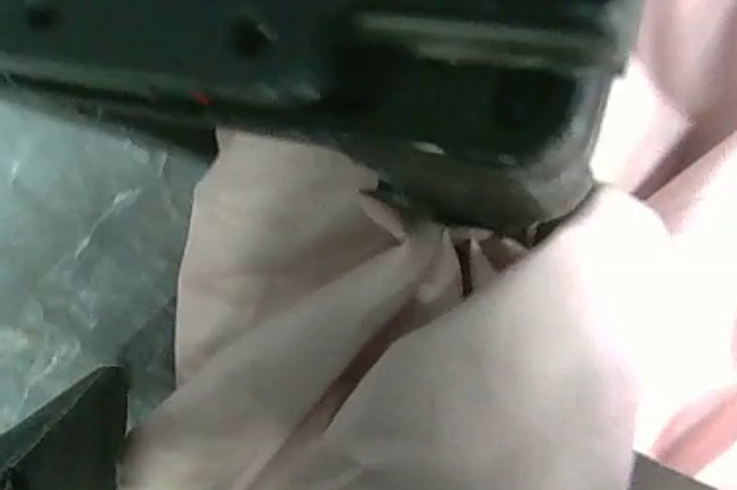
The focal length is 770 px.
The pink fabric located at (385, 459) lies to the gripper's right.
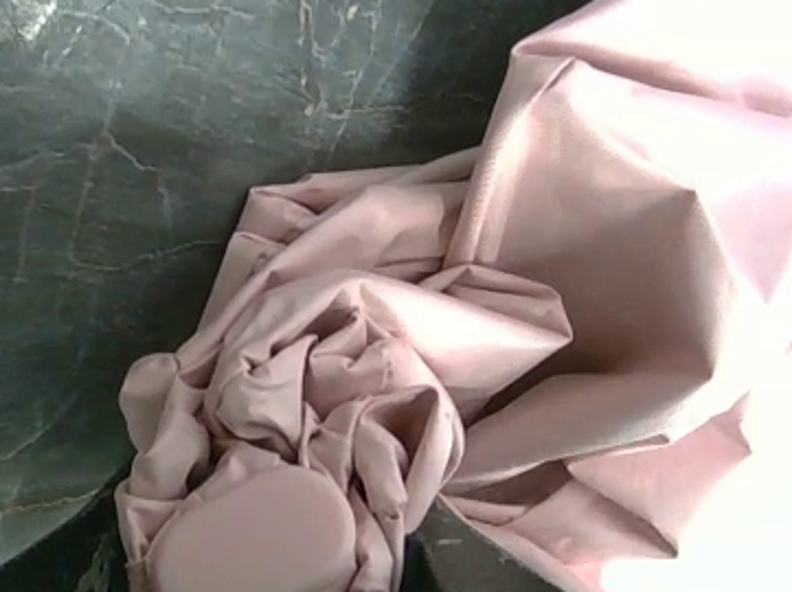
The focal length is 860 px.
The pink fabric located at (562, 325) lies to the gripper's right.
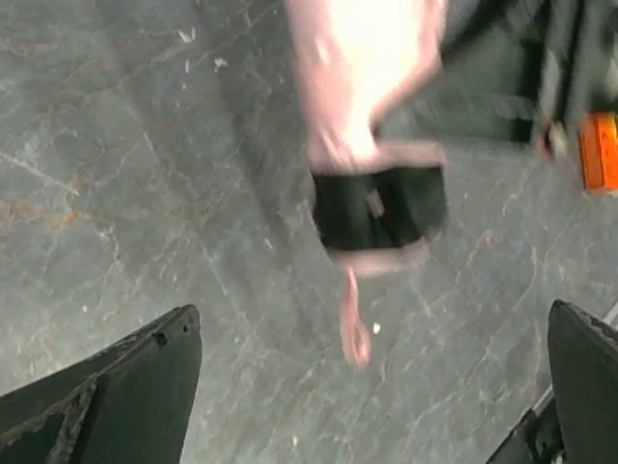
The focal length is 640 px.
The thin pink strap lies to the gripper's left.
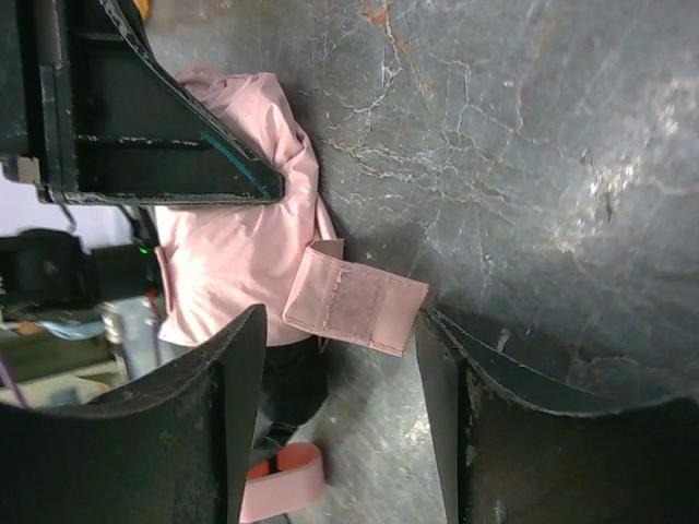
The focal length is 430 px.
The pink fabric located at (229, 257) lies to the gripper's left.
